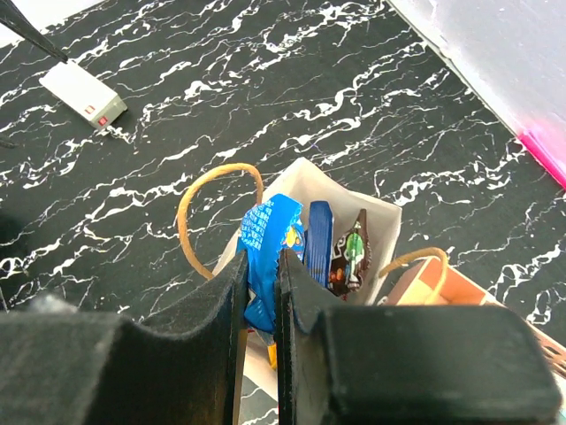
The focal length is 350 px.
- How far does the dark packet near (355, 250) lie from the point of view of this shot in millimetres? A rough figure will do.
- 254 millimeters.
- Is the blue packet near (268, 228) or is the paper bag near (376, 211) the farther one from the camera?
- The paper bag.
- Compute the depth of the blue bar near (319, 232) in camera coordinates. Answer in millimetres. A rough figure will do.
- 272 millimeters.
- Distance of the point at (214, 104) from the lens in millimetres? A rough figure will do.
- 519 millimeters.
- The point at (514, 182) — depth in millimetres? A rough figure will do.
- 458 millimeters.
